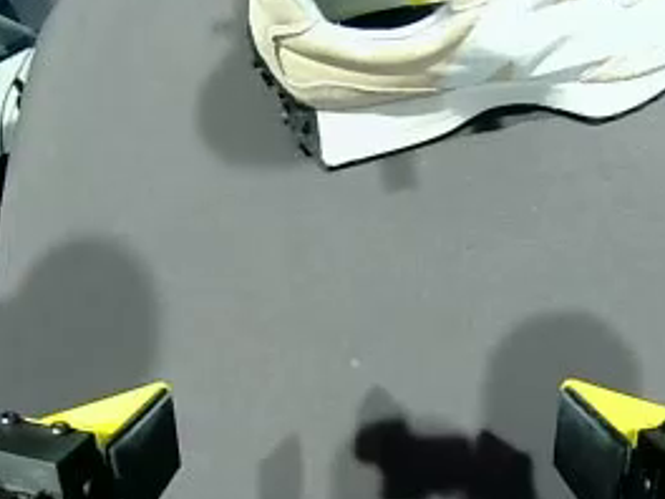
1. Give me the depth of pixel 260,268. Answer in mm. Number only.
287
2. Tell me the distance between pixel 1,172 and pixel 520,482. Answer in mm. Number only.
810
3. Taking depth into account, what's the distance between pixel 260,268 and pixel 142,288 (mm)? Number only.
76
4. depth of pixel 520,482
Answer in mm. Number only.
221
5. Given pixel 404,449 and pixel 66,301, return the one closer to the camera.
pixel 404,449
